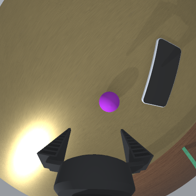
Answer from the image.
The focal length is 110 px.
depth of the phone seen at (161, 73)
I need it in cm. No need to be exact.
20 cm
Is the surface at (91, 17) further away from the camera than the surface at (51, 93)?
no
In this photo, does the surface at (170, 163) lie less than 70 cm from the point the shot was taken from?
no
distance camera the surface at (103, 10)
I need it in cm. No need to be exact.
16 cm
